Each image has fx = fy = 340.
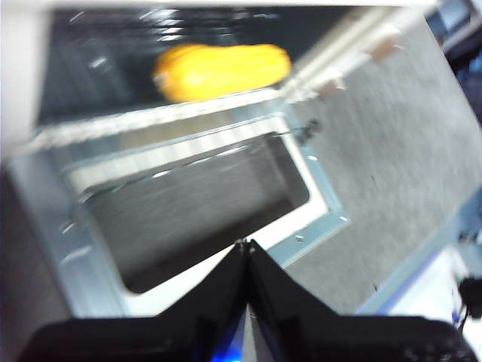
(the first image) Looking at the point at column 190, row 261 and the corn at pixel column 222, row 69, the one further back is the point at column 190, row 261.
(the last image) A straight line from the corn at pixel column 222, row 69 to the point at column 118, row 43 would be 12 cm long.
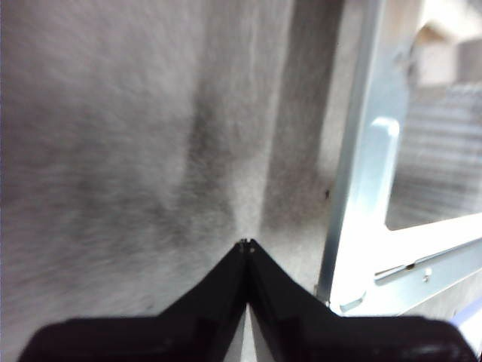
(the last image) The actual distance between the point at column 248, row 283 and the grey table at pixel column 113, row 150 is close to 6 cm.
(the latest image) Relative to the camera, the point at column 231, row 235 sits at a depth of 15 cm.
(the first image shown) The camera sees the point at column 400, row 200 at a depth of 55 cm.
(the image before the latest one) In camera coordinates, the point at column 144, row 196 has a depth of 32 cm.
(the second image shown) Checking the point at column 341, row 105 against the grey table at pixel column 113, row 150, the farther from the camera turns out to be the point at column 341, row 105.
